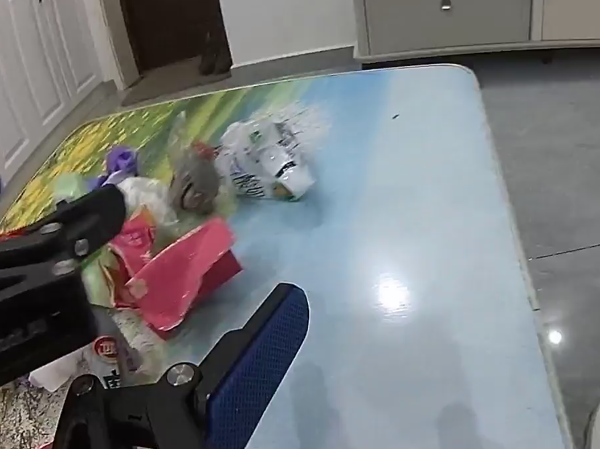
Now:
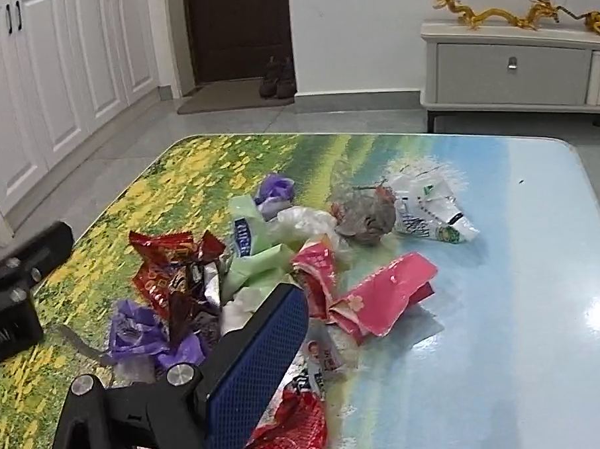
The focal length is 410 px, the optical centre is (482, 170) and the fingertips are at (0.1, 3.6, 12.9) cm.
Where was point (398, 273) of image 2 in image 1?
[193, 247]
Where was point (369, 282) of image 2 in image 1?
[156, 261]
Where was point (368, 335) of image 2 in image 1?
[157, 327]
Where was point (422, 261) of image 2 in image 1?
[221, 229]
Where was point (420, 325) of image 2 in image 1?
[232, 311]
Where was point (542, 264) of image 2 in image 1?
[402, 217]
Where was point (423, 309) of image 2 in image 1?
[237, 290]
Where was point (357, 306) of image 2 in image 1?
[139, 292]
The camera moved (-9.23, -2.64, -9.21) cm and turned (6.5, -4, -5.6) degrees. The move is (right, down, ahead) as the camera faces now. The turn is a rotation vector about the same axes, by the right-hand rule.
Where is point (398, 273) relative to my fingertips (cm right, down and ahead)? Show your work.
In image 1: (193, 247)
Lens distortion: too large to triangulate
Estimated depth ~ 28.3 cm
Right of the camera ~ -6.0 cm
Down from the camera ~ 7.4 cm
Offset = (right, down, depth) - fingertips = (-6.0, 7.4, 28.3) - (0.1, 3.6, 12.9) = (-6.1, 3.8, 15.4) cm
If I closed now, would that point be between the fingertips? no
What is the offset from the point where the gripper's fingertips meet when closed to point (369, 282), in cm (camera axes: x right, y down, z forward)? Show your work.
In image 1: (156, 261)
Lens distortion: too large to triangulate
Estimated depth ~ 27.6 cm
Right of the camera ~ -8.0 cm
Down from the camera ~ 8.0 cm
Offset = (right, down, depth) - fingertips = (-8.0, 8.0, 27.6) - (0.1, 3.6, 12.9) = (-8.1, 4.4, 14.7) cm
If I closed now, would that point be between the fingertips? no
